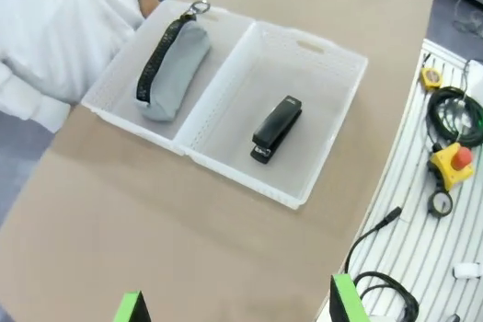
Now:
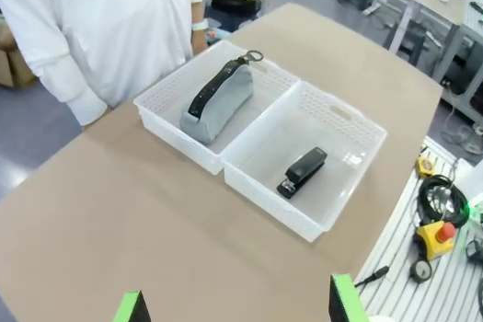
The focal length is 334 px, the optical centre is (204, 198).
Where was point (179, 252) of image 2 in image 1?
[160, 248]
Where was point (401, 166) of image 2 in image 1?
[394, 93]
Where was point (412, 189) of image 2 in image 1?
[419, 107]
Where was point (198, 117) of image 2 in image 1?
[147, 101]
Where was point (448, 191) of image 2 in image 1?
[462, 103]
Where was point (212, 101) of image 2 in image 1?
[159, 77]
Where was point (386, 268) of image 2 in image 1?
[399, 209]
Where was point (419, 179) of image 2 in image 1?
[427, 94]
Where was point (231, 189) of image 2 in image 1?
[201, 168]
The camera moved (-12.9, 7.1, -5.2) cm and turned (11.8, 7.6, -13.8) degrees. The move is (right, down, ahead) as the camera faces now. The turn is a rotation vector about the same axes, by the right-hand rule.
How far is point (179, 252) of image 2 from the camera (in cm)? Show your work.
Match in image 1: (160, 248)
Lens distortion: small
With the camera's turn undone = (160, 248) rotated by (-11.8, -7.6, 13.8) degrees = (90, 305)
Shift in x = 90 - 179 = -89 px
Pixels from centre = 90 - 204 = -114 px
Depth = (focal length * move right - pixels from centre * move ahead) / shift = (334 * (-12.9) - (-114) * (-5.2)) / (-89) = (-4308.6 - 592.8) / (-89) = -4901.4 / (-89) = 55.1 cm
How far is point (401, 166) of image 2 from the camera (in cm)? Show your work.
Match in image 1: (394, 93)
Lens distortion: too large to triangulate
Depth by eye ~ 65.3 cm
